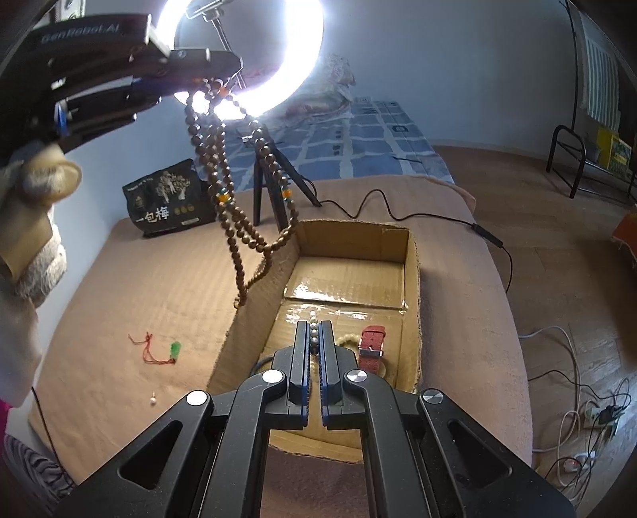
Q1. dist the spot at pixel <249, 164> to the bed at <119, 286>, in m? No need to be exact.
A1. 0.54 meters

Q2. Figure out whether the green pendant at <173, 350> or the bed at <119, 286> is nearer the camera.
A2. The green pendant

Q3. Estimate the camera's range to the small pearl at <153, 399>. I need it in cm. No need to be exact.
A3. 24 centimeters

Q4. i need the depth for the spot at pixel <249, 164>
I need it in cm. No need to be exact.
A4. 74 centimeters

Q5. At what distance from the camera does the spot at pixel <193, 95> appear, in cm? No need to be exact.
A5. 10 centimeters

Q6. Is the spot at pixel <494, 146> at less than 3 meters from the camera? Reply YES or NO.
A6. YES

